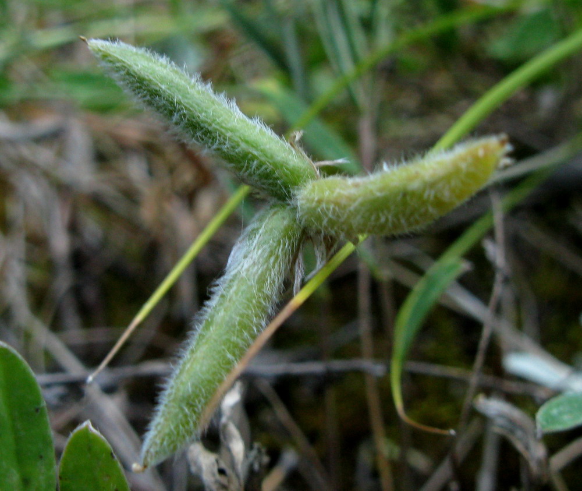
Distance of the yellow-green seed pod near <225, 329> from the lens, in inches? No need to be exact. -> 3 inches
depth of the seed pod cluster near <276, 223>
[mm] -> 71 millimetres
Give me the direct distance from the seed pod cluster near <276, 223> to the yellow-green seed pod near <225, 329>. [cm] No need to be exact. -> 1 centimetre
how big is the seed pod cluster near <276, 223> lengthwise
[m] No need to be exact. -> 0.04 metres
